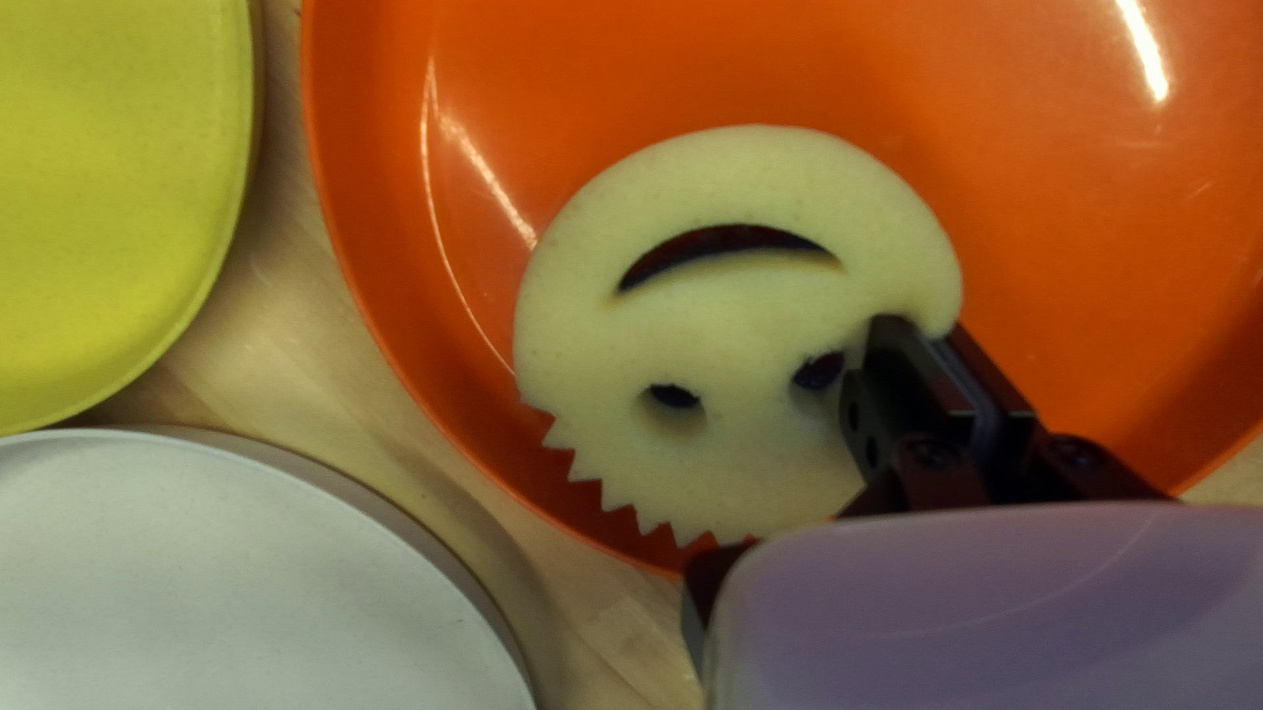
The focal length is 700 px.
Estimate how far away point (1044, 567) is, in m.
0.071
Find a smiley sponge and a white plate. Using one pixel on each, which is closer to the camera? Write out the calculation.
Smiley sponge: at (747, 237), depth ≈ 15.4 cm
White plate: at (221, 582), depth ≈ 24.9 cm
Comparison: 15.4 < 24.9
Closer: smiley sponge
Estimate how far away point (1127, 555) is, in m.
0.072
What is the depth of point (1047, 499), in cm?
10.8
